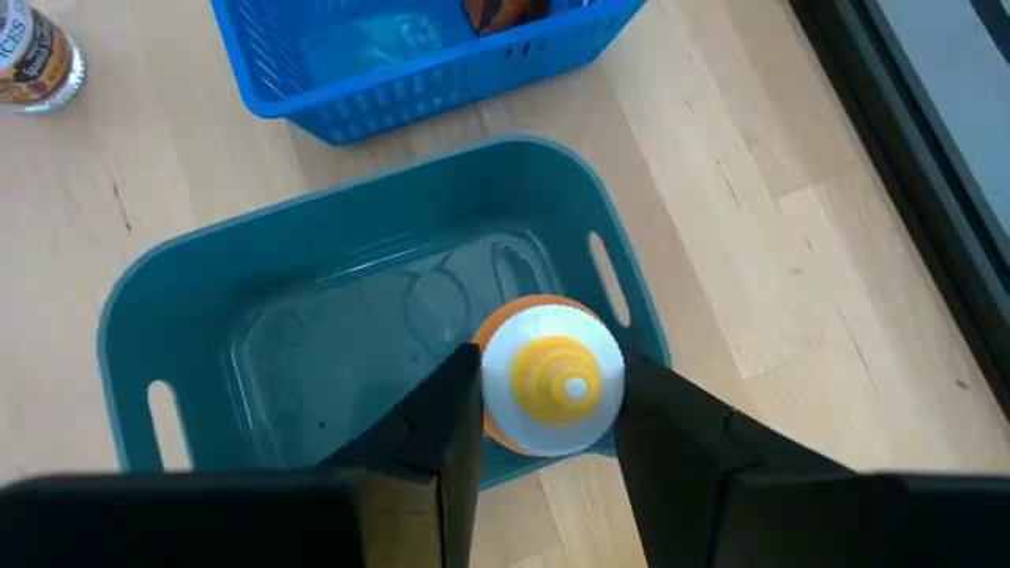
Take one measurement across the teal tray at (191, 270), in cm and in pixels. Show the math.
True size ≈ 15.6 cm
Edge pixels: (104, 388), (626, 239)
Size in pixels = √((626 − 104)² + (388 − 239)²) = 543 px
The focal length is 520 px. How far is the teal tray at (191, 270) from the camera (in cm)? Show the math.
Depth = focal length × true size ÷ size in pixels = 520 × 15.6 ÷ 543 = 14.9 cm
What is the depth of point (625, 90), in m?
0.232
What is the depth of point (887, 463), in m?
0.210
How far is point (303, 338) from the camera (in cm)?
20.3
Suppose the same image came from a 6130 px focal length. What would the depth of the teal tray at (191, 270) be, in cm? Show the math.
Depth = focal length × true size ÷ size in pixels = 6130 × 15.6 ÷ 543 = 176.1 cm
